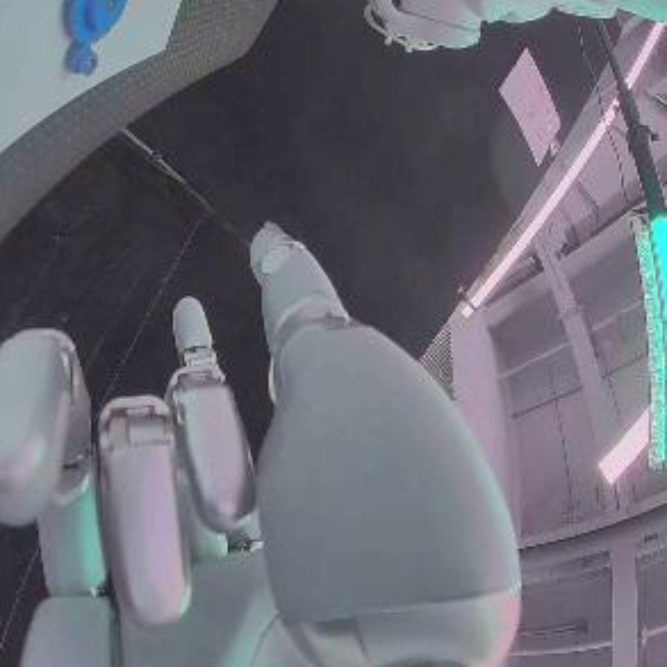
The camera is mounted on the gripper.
### Estimate how far from the lens the spot at pixel (447, 85) is.
A) 88 cm
B) 45 cm
C) 23 cm
A

### Estimate how far from the lens the spot at pixel (319, 39) is.
A) 116 cm
B) 177 cm
C) 77 cm
D) 51 cm
C

### Estimate how far from the lens the spot at pixel (71, 242) is.
A) 34 cm
B) 21 cm
C) 55 cm
C

### Estimate how far from the lens the spot at pixel (112, 322) is.
A) 61 cm
B) 104 cm
A

### Estimate how far from the lens the spot at pixel (219, 51) is.
A) 44 cm
B) 29 cm
C) 19 cm
D) 68 cm
A

### Estimate how far from the lens the spot at pixel (401, 58) is.
A) 140 cm
B) 83 cm
C) 49 cm
B

### I'm wondering how far the spot at pixel (401, 58) is from the spot at pixel (137, 137).
A) 50 cm
B) 84 cm
B

